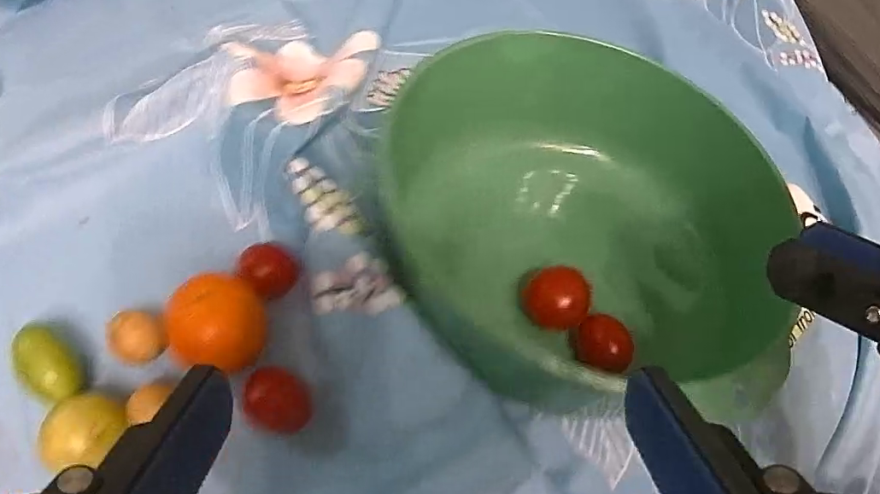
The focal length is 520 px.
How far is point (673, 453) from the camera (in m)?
0.083
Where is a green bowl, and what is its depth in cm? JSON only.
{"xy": [525, 148], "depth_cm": 30.6}
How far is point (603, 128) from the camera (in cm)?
30.5
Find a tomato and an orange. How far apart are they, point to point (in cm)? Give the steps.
Tomato: pixel (554, 299), depth ≈ 23.4 cm
Orange: pixel (212, 318), depth ≈ 19.6 cm
Offset in the image plane ≈ 14.5 cm
Depth offset = 23.4 - 19.6 = 3.8 cm
Total distance = sqrt(offset in the image plane^2 + depth offset^2) = sqrt(14.5^2 + 3.8^2) = 15.0 cm
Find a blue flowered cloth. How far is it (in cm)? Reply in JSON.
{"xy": [46, 114], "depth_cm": 27.1}
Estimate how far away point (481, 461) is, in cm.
18.3
